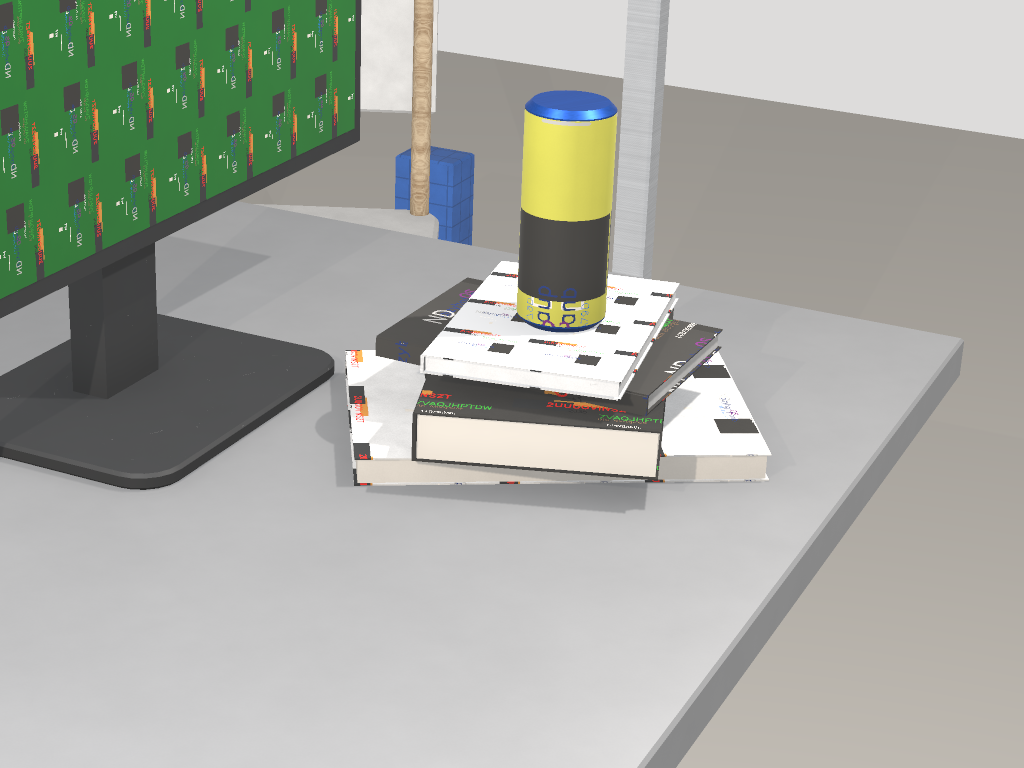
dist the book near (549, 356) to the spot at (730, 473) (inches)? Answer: Approx. 5.0 inches
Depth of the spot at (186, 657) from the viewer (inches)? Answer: Approx. 39.9 inches
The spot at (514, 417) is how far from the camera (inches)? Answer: Approx. 46.3 inches
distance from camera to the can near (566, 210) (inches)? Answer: Approx. 47.2 inches
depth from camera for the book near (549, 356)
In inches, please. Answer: Approx. 47.1 inches
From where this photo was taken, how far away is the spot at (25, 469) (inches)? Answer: Approx. 47.2 inches
